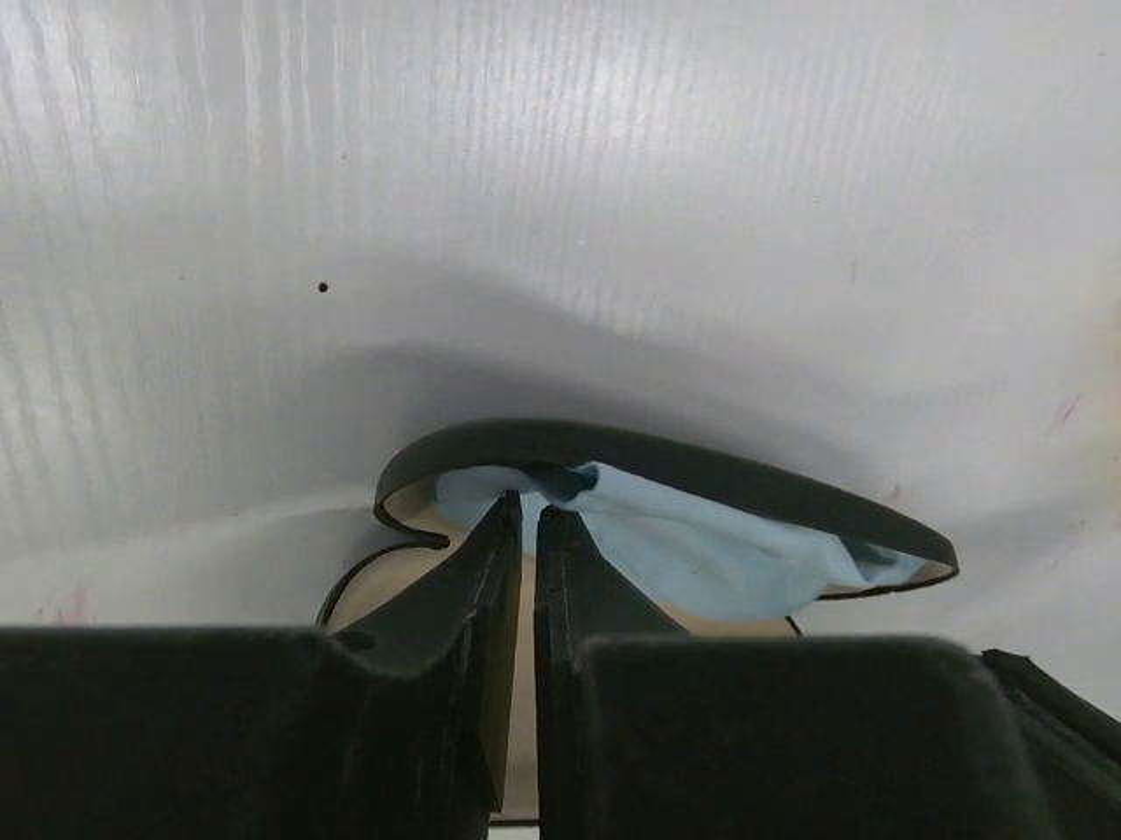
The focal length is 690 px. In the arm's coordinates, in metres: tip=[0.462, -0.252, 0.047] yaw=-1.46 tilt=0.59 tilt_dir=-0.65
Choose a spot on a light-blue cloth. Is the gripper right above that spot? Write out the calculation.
Light-blue cloth: pixel (710, 559)
Spot straight below the gripper: (535, 514)
Offset right in the picture ~ 0.049 m
Offset up in the picture ~ -0.029 m
Picture right, in the arm's axes = (cos(yaw), sin(yaw)) = (cos(-1.46), sin(-1.46)) = (0.111, -0.994)
Picture up, in the arm's axes = (-sin(yaw), cos(yaw)) = (0.994, 0.111)
Move = offset right * picture right + offset up * picture up = 0.049 * (0.111, -0.994) + (-0.029) * (0.994, 0.111) = (-0.023, -0.052) m
Goal = tip + move = (0.462, -0.252) + (-0.023, -0.052) = (0.439, -0.304) m
Length of the move = sqrt((-0.023)**2 + (-0.052)**2) = 0.057 m
Lined up (within 0.02 m)? 0.057 >= 0.02, so no
